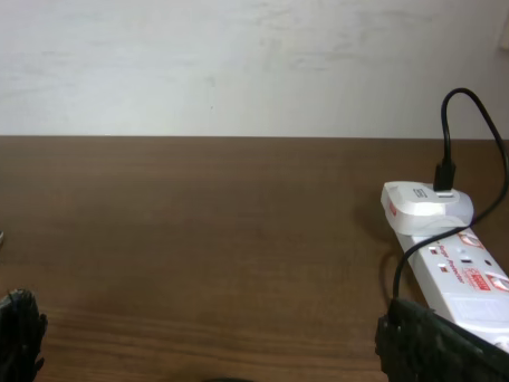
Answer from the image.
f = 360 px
In the approach direction, what's the distance between the fingertips and the white adapter at (471, 294)? Give it in mm. Answer: 143mm.
left or right to line up w/ the white adapter at (471, 294)? Answer: Right.
